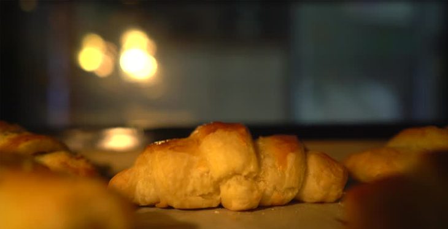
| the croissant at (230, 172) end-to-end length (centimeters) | 10 |
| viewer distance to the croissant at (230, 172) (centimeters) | 30 |
